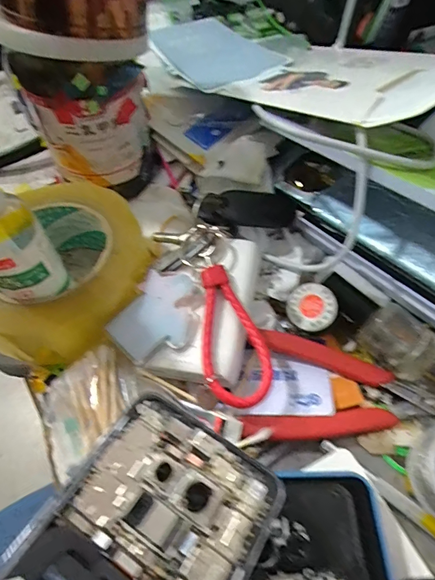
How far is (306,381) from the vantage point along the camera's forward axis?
0.236 metres

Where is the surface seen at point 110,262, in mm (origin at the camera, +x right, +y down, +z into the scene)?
(-67, -17, 244)

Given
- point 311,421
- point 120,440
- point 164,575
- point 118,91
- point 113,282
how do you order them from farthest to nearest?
point 118,91, point 113,282, point 311,421, point 120,440, point 164,575

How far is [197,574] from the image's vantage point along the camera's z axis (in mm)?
142

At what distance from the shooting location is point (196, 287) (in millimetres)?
246

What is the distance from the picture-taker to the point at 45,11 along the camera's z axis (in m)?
0.284

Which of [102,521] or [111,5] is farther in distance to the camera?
[111,5]

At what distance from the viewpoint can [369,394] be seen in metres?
0.235

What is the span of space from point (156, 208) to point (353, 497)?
245mm

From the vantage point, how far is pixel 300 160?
306 millimetres

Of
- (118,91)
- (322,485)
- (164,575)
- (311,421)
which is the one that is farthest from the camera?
(118,91)

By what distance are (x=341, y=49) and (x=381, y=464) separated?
33.1 cm

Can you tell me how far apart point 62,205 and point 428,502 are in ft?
0.934

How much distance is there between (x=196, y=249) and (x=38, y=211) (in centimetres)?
11.6

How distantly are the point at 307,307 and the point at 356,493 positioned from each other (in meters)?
0.106

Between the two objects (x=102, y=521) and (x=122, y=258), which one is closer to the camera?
(x=102, y=521)

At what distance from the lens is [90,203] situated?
0.897ft

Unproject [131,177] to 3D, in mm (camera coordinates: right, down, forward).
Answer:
(-71, -93, 324)

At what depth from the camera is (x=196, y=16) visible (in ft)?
1.473

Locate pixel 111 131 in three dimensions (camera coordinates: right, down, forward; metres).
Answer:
(-0.077, -0.116, 0.285)

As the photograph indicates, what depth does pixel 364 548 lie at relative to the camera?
0.580 feet

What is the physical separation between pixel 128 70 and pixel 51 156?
5.82 inches
